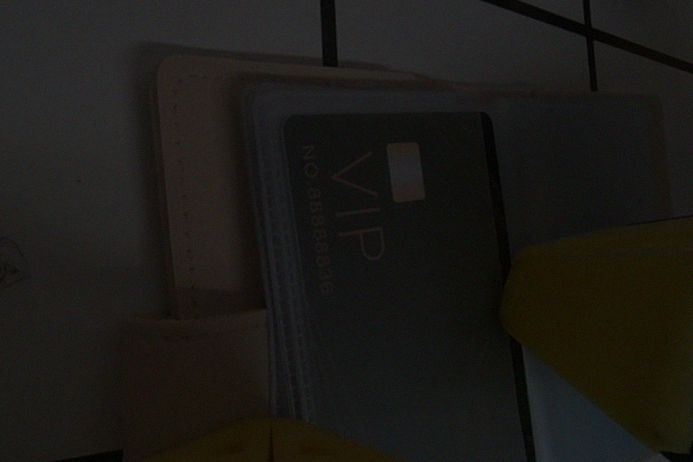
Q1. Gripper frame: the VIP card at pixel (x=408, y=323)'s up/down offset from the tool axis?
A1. 13 millimeters up.

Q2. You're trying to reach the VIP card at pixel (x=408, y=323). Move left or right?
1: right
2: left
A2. 1

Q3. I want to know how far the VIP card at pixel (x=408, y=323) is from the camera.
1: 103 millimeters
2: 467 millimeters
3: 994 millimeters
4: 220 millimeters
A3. 1

